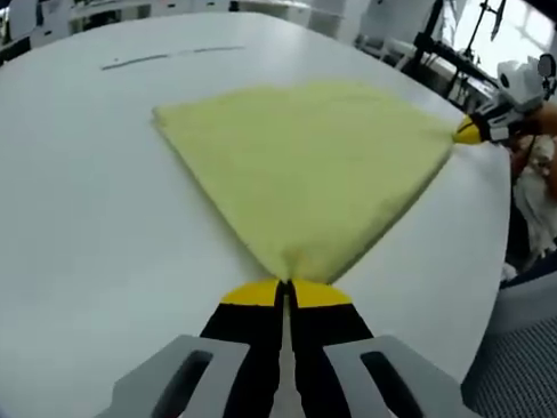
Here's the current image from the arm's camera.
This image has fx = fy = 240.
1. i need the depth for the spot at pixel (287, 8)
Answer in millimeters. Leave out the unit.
2111
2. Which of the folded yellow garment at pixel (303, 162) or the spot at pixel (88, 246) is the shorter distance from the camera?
spot at pixel (88, 246)
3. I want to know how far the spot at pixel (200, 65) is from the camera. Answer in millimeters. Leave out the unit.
318
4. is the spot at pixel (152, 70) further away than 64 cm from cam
no
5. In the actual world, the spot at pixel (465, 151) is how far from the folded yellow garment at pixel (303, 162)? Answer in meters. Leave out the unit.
0.319
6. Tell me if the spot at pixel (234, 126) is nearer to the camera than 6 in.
no
